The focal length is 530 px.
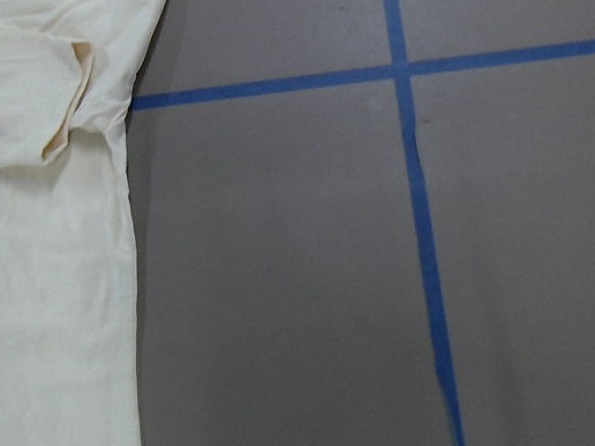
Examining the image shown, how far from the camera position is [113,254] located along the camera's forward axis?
332 mm

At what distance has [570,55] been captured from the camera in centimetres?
33.3

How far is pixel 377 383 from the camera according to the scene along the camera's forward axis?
0.29 m

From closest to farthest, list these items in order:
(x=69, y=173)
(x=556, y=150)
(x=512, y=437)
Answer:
1. (x=512, y=437)
2. (x=556, y=150)
3. (x=69, y=173)

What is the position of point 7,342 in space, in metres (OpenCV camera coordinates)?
(-0.175, 0.073, 0.324)

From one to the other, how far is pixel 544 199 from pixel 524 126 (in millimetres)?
48

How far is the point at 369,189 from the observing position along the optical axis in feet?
1.06

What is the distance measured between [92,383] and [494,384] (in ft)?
0.75

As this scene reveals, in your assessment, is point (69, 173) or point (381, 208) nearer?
point (381, 208)

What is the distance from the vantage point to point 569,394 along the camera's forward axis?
28.2cm

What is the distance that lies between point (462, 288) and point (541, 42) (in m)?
0.17

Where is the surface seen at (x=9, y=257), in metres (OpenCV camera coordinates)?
(-0.181, 0.022, 0.339)

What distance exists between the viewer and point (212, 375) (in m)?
0.31

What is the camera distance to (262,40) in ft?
1.18

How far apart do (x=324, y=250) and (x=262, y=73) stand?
0.417 ft

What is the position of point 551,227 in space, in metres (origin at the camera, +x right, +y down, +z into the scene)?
(0.147, 0.003, 0.307)

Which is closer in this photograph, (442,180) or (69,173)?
(442,180)

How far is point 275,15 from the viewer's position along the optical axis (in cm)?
36.4

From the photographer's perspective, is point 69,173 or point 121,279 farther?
point 69,173

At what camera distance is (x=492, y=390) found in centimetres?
28.7

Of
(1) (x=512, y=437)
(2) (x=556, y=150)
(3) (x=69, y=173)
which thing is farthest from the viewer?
(3) (x=69, y=173)

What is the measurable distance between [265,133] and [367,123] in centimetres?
6.5

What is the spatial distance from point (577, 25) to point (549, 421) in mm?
243
